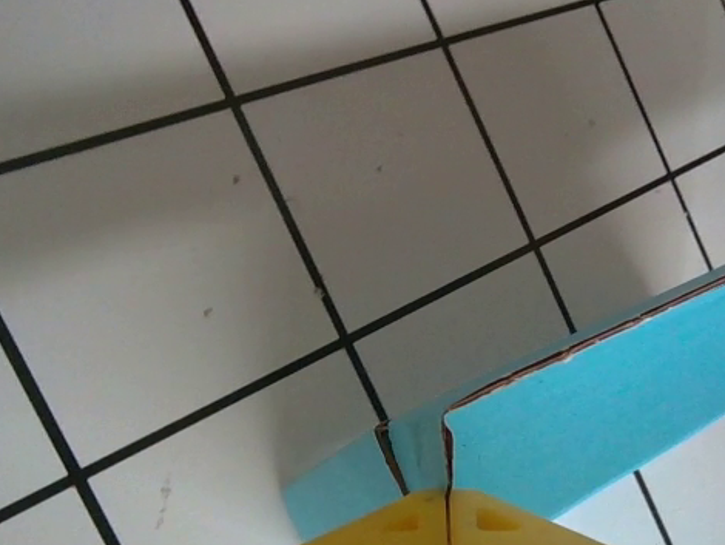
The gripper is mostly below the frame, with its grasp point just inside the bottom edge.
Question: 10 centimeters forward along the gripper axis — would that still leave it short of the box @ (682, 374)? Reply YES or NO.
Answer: NO.

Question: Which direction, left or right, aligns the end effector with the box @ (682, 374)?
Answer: right

